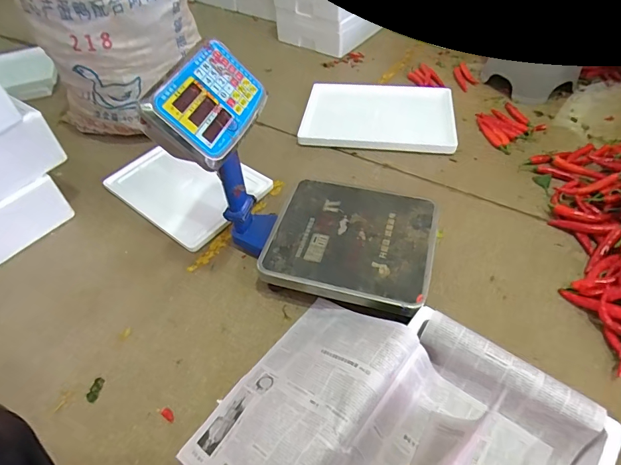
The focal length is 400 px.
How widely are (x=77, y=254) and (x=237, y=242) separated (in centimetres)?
39.1

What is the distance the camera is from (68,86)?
1.108 metres

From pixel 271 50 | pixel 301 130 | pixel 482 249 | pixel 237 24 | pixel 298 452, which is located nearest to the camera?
pixel 298 452

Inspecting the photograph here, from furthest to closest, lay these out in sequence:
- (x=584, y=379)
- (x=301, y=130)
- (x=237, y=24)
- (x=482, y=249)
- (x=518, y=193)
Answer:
1. (x=237, y=24)
2. (x=301, y=130)
3. (x=518, y=193)
4. (x=482, y=249)
5. (x=584, y=379)

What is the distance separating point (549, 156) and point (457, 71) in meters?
0.493

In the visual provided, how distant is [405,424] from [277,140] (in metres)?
0.824

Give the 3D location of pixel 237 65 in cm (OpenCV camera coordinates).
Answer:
(-13.2, -30.2, 71.2)

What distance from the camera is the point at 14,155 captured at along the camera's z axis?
0.847 metres

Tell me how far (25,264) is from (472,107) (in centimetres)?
131.6

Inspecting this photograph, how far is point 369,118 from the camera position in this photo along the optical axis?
3.994 feet

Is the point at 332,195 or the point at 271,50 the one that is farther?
the point at 271,50

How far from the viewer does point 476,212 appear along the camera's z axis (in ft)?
3.202

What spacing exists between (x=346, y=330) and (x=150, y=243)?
526 millimetres

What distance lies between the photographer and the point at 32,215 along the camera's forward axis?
3.105ft

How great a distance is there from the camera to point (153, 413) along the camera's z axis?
27.58 inches

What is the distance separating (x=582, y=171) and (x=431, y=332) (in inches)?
25.83

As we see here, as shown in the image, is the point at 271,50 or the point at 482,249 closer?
the point at 482,249

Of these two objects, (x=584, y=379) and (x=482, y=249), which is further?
(x=482, y=249)

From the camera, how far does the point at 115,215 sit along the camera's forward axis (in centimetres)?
101.2

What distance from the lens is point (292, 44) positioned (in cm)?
159.4

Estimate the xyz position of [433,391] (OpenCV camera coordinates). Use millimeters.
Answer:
(211, 273, 688)

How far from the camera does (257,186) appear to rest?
102.4 centimetres

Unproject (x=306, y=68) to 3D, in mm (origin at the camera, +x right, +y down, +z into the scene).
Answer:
(-14, -605, 1464)
